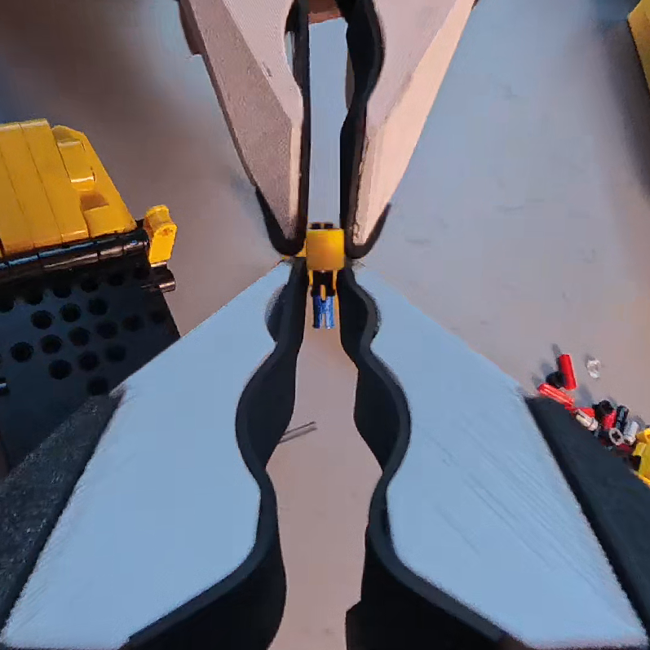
Q1. Find the distance between the spot at pixel (555, 68) and the camera.
A1. 380 millimeters.

Q2. The spot at pixel (323, 389) further away than the spot at pixel (616, 33)?
A2. No.

Q3. is the spot at pixel (612, 114) behind the spot at pixel (381, 249) depth-wise
A3. Yes.

